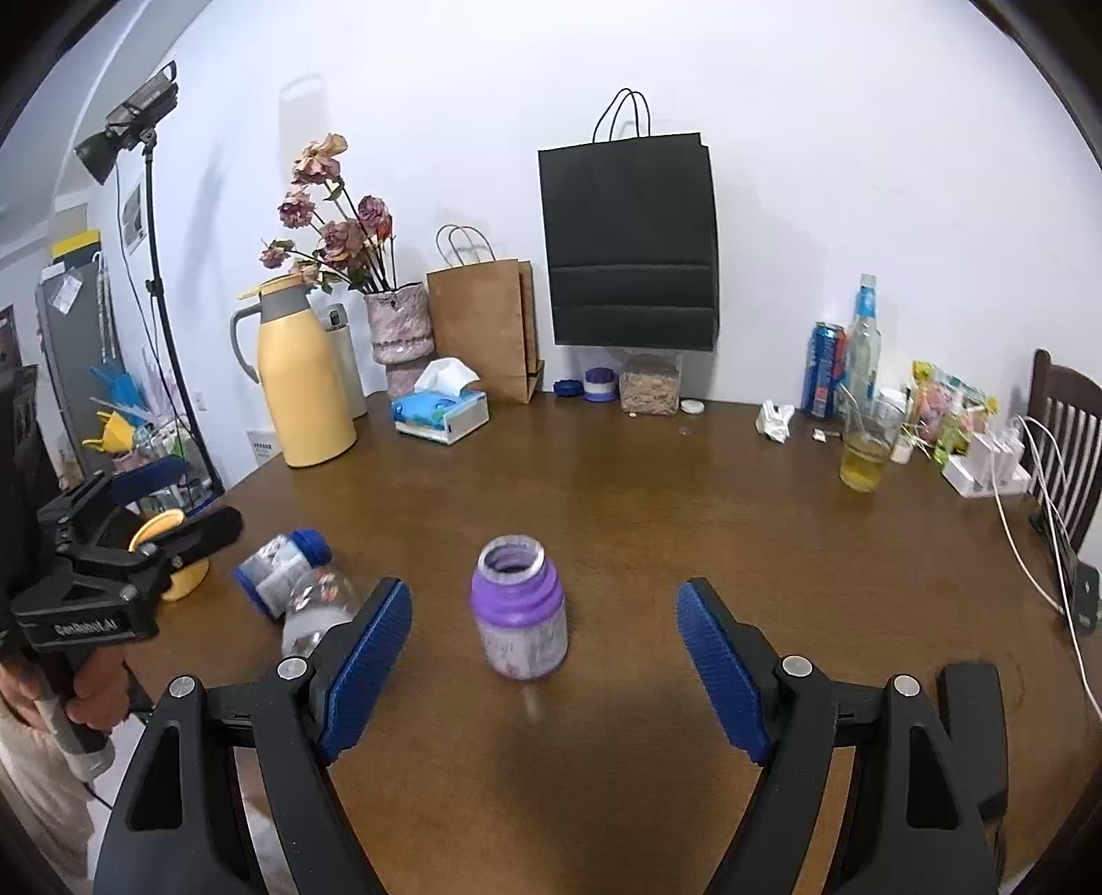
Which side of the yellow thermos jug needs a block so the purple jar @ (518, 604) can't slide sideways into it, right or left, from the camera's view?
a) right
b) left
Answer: a
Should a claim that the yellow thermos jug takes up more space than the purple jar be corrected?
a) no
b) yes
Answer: a
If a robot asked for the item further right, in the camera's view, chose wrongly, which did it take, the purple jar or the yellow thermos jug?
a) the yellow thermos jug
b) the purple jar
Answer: a
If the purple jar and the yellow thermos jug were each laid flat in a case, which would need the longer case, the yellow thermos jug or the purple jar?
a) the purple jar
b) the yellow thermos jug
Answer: b
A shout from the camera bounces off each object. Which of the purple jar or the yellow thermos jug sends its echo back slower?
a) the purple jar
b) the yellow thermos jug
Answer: b
